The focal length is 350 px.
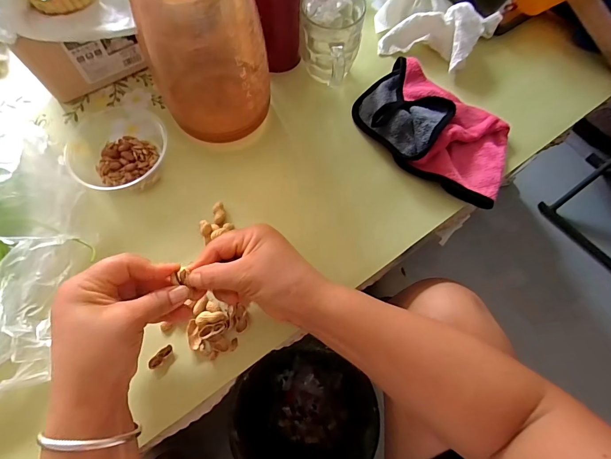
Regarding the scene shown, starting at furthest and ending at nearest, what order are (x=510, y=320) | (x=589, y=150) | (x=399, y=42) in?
(x=510, y=320) → (x=589, y=150) → (x=399, y=42)

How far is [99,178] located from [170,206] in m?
0.09

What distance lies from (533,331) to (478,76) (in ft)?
3.49

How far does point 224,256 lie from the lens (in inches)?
12.22

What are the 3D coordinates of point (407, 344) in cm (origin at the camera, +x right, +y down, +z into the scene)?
(8.2, 9.2, 27.9)

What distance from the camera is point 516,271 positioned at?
1.20 meters

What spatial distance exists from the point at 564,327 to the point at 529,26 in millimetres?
912

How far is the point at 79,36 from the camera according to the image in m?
0.37

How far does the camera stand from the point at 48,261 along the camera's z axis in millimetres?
353

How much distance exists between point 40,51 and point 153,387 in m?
0.38

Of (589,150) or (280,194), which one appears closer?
(280,194)

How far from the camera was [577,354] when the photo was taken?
1.04m

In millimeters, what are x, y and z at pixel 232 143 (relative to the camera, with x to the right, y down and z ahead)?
(-92, -108, 438)

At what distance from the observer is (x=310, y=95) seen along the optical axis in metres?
0.47

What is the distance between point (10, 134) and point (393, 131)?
42.8cm

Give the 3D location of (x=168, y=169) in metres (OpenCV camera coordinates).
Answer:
(-0.164, -0.072, 0.417)

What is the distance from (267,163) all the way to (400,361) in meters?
0.27

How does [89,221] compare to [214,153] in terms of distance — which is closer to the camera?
[89,221]

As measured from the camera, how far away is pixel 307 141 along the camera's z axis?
17.28 inches

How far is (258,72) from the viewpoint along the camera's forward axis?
368 millimetres

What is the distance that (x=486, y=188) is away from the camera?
40.6 cm

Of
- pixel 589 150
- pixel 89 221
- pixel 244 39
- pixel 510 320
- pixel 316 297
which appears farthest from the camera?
pixel 510 320

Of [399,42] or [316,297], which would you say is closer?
[316,297]
